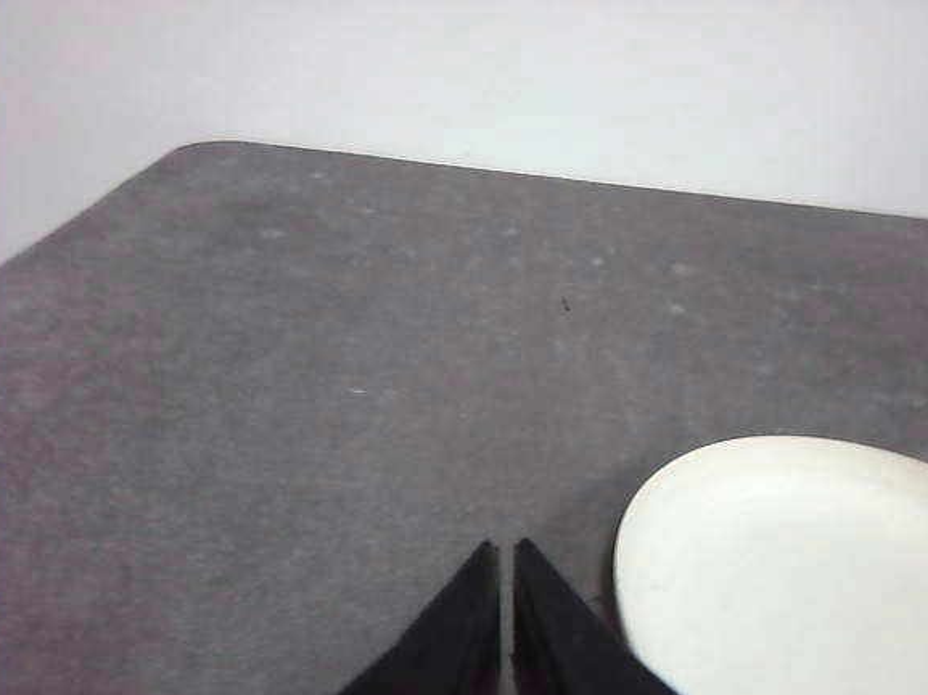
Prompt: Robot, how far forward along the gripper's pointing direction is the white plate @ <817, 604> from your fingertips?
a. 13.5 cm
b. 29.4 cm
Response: a

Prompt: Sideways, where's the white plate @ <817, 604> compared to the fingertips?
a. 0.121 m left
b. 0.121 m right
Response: b

